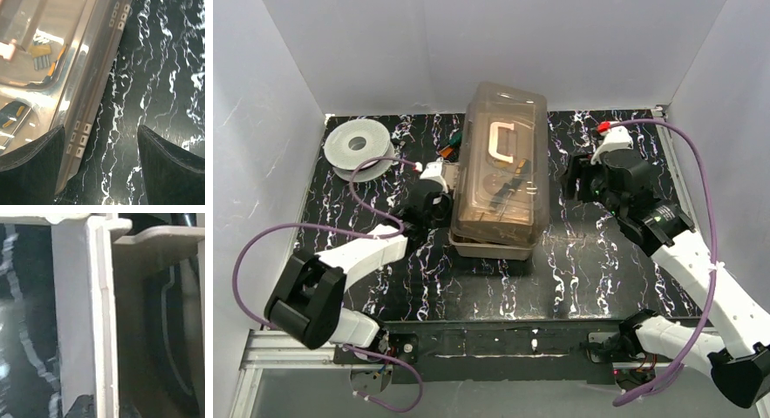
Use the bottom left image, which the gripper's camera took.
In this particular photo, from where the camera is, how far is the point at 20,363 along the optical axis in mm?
213

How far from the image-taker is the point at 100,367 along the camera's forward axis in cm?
11.7

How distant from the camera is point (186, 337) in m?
0.20

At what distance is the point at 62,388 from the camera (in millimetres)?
207

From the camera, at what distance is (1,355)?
0.21 meters

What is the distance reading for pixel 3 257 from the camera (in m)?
0.22

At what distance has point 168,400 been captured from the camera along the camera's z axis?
19.9 cm

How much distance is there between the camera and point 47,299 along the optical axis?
220 mm
